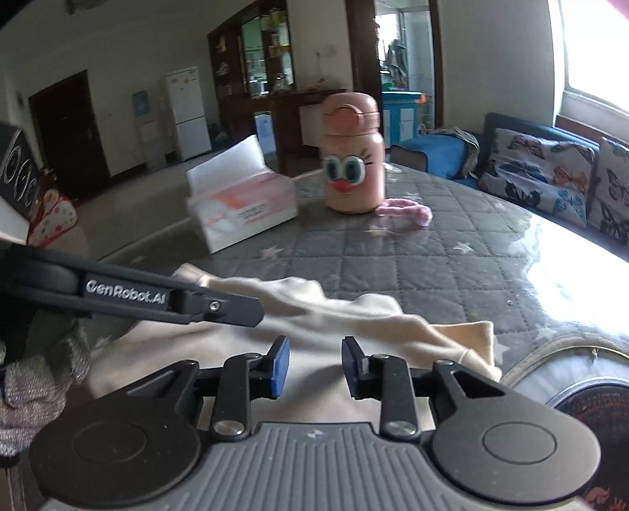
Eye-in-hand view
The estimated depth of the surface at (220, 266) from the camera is 12.1 inches.
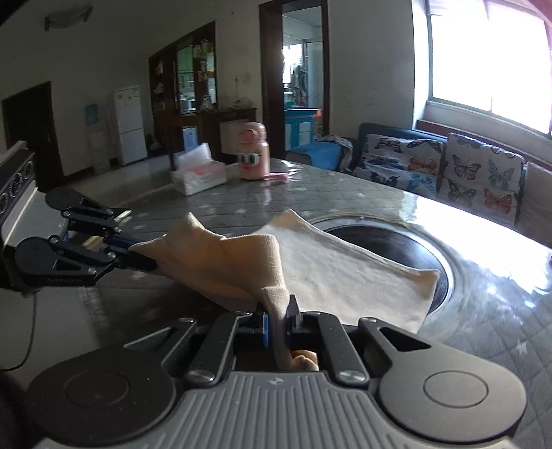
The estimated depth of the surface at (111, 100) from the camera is 133.7 inches.
